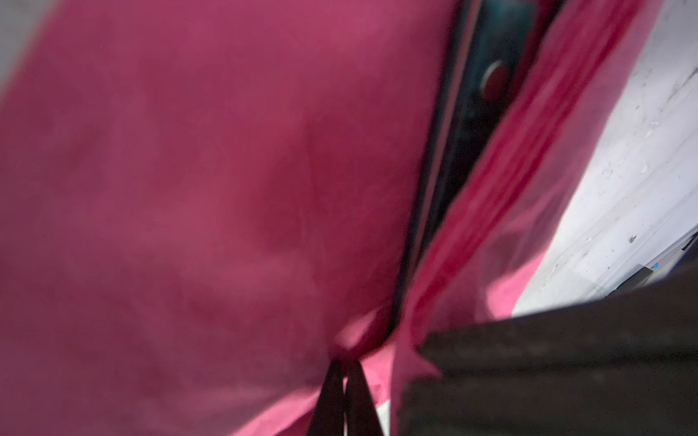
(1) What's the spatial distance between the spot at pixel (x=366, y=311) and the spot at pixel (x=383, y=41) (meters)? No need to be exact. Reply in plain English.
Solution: The direct distance between the spot at pixel (x=366, y=311) and the spot at pixel (x=383, y=41) works out to 0.07 meters.
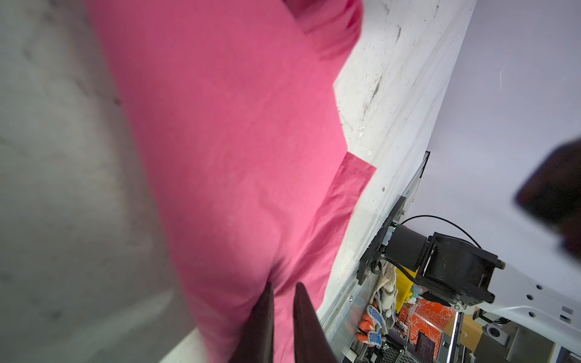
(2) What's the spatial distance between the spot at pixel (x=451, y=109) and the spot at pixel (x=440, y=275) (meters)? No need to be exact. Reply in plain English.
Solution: The direct distance between the spot at pixel (x=451, y=109) and the spot at pixel (x=440, y=275) works out to 0.39 meters.
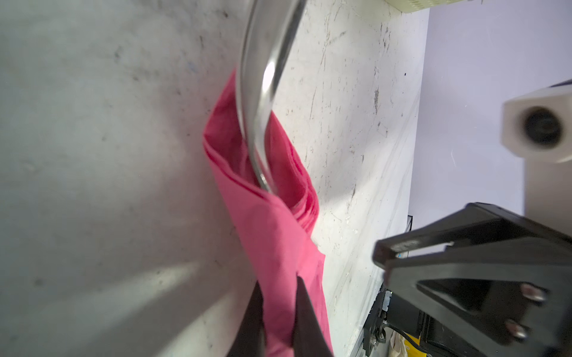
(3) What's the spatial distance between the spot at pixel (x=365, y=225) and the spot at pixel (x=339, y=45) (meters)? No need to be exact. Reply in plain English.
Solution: The direct distance between the spot at pixel (x=365, y=225) and the spot at pixel (x=339, y=45) works out to 0.21 meters.
